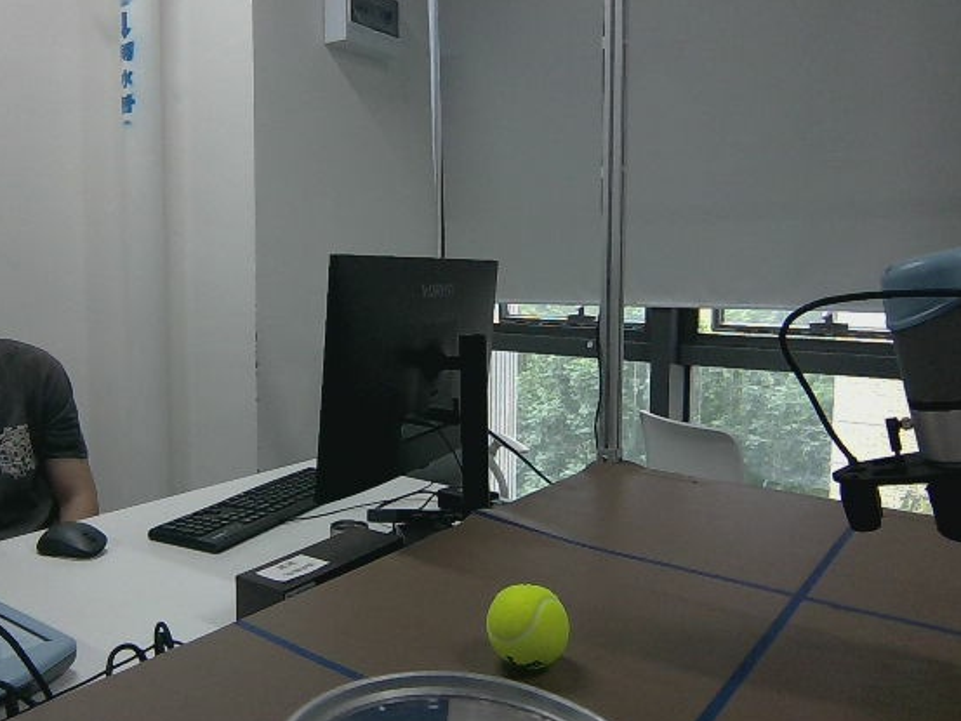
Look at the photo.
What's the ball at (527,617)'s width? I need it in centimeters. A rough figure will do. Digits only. 7
